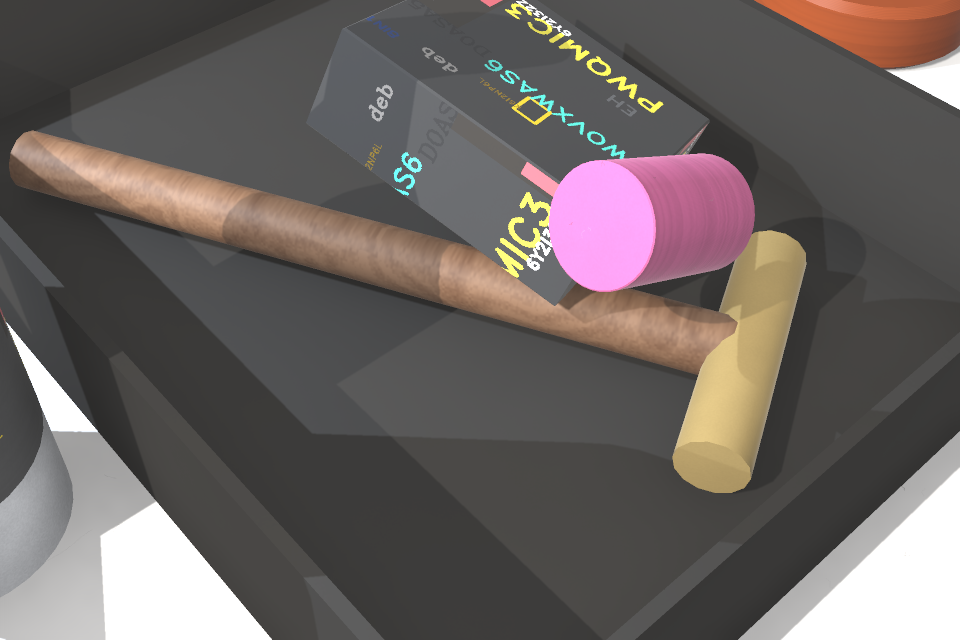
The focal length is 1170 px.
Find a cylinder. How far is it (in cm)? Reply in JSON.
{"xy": [649, 219], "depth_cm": 35.0}
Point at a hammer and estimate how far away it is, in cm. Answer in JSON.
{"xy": [479, 286], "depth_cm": 44.4}
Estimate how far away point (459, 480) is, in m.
0.408
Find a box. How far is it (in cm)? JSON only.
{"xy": [491, 118], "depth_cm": 41.4}
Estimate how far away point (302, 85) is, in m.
0.564
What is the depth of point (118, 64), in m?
0.570
